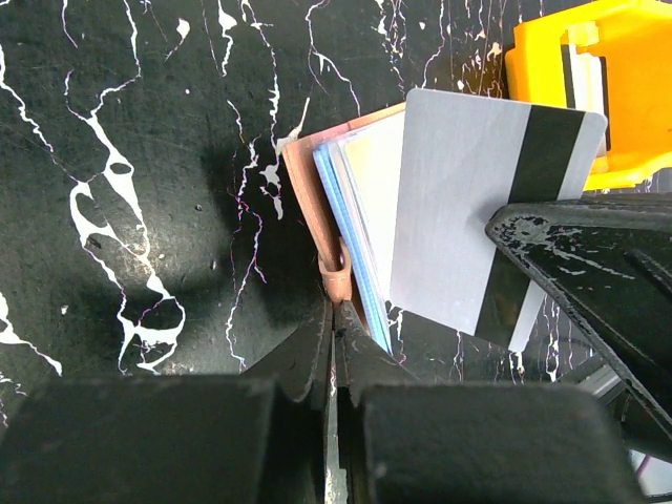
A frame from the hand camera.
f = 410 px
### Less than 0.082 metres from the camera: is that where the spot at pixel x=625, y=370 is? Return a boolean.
False

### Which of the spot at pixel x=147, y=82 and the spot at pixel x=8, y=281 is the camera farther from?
The spot at pixel x=147, y=82

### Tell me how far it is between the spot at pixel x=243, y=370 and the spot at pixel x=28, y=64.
~0.15 metres

